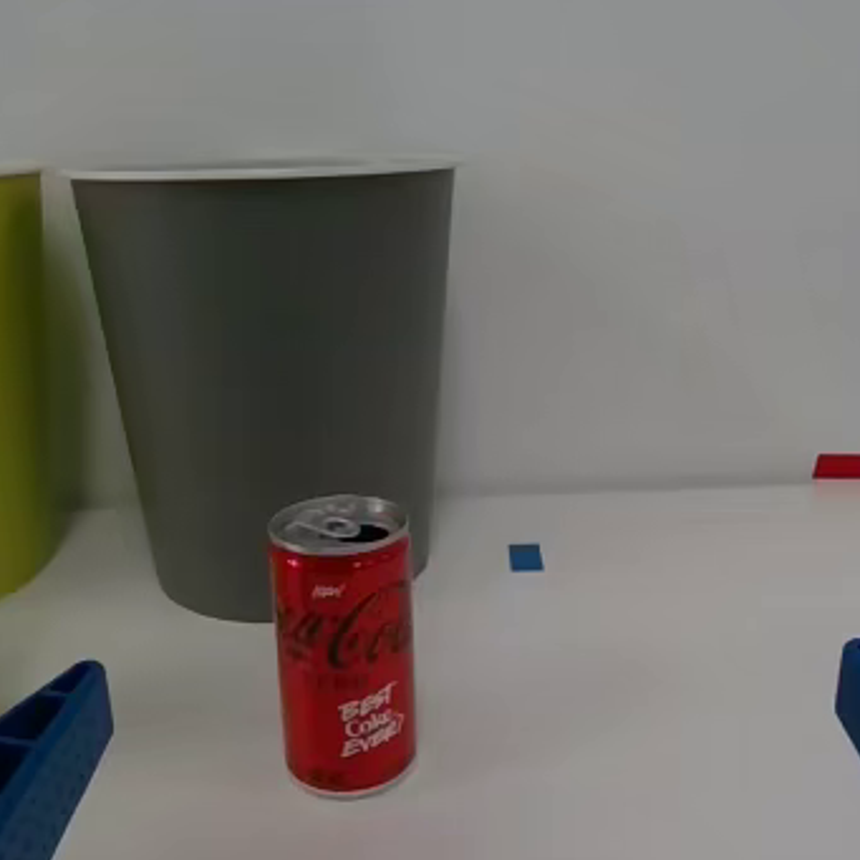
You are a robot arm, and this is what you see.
- grip width for the red can: 5.0 cm.
- the red can or the gray bin in front: The red can.
- longest side of the red can: 11.4 cm.
